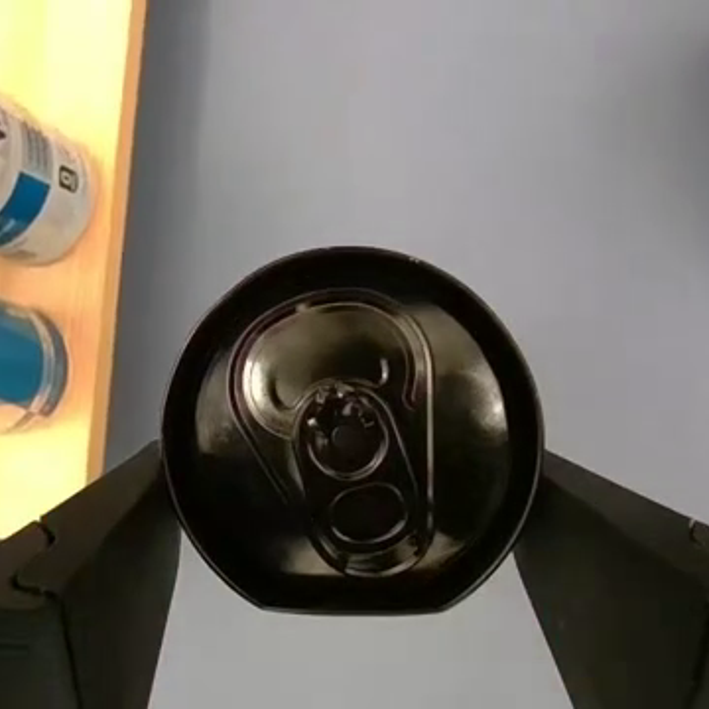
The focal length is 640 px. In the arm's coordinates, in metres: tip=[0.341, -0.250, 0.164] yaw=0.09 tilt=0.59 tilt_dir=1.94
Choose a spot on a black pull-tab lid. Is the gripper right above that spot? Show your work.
Black pull-tab lid: pixel (351, 420)
Where the gripper would land: (344, 471)
Offset right in the image ~ 0.004 m
Offset up in the image ~ 0.006 m
Image right, in the arm's axes = (cos(yaw), sin(yaw)) = (cos(0.09), sin(0.09)) = (0.996, 0.090)
Image up, in the arm's axes = (-sin(yaw), cos(yaw)) = (-0.090, 0.996)
Move = offset right * image right + offset up * image up = 0.004 * (0.996, 0.090) + 0.006 * (-0.090, 0.996) = (0.003, 0.006) m
Target = tip + move = (0.341, -0.250) + (0.003, 0.006) = (0.344, -0.244) m
Distance to move = sqrt(0.003**2 + 0.006**2) = 0.007 m
Lined up (within 0.02 m)? 0.007 < 0.02, so yes
